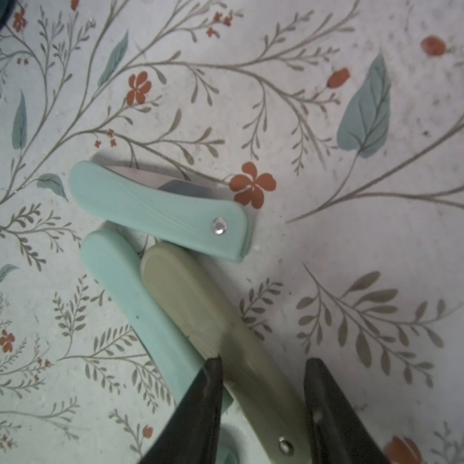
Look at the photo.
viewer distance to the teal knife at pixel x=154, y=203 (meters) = 0.113
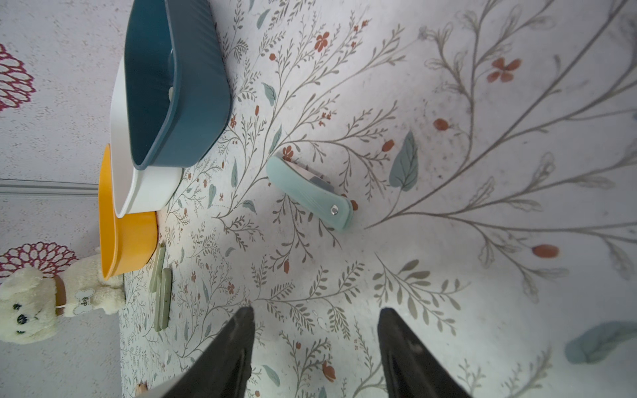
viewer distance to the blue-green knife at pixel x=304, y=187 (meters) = 0.180
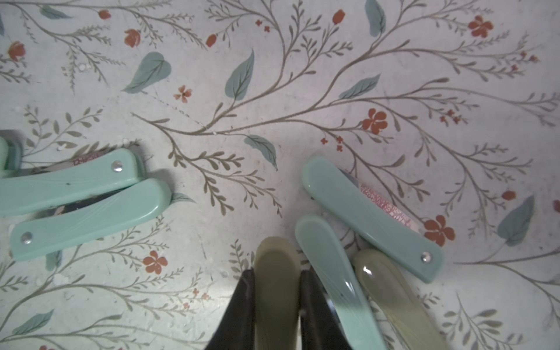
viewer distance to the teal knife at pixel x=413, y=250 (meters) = 0.119
